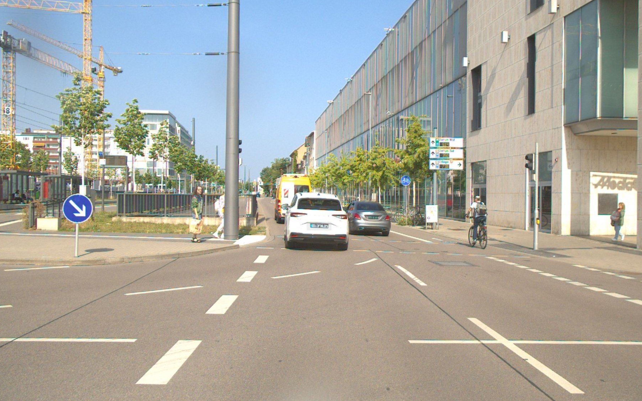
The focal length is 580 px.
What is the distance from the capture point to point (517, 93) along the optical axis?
2931 centimetres

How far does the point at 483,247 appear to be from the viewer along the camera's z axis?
68.8ft

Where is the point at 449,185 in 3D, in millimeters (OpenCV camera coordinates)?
(10748, -1165, 48076)

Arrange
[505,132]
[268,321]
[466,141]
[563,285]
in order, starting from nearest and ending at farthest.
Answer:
[268,321], [563,285], [505,132], [466,141]

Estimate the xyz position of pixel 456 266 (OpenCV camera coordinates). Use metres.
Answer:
(3.30, 1.52, 14.01)

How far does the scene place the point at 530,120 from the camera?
2795cm

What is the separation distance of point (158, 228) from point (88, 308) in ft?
53.8

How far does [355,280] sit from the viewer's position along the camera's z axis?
11214 millimetres

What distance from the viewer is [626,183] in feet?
83.0

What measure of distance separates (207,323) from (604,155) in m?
22.9

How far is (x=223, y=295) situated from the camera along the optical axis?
938cm

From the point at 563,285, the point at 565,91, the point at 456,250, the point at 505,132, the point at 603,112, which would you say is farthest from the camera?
the point at 505,132

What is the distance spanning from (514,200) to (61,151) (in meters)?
54.9

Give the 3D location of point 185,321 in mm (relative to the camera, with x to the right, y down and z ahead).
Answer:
(-1727, 1465, 7403)

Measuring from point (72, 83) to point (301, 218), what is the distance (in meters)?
13.8

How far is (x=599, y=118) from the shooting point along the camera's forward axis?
22467mm

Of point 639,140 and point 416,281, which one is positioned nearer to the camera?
point 416,281

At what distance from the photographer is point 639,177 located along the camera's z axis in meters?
19.9

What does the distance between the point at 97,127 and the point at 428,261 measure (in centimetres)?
1605

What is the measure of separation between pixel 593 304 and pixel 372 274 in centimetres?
447

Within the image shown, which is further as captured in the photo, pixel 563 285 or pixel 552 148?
pixel 552 148

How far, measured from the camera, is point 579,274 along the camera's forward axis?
43.8ft

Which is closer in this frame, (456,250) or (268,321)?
(268,321)
